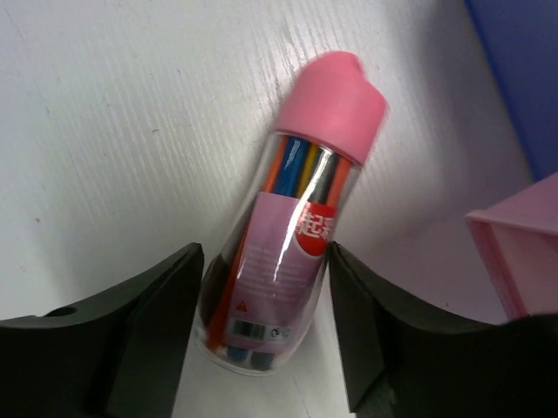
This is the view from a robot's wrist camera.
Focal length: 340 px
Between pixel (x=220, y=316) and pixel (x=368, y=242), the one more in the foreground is pixel (x=220, y=316).
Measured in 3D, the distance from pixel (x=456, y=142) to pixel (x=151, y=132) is 0.151 m.
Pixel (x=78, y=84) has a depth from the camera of 0.155 m.
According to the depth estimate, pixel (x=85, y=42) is 0.153 m from the camera.
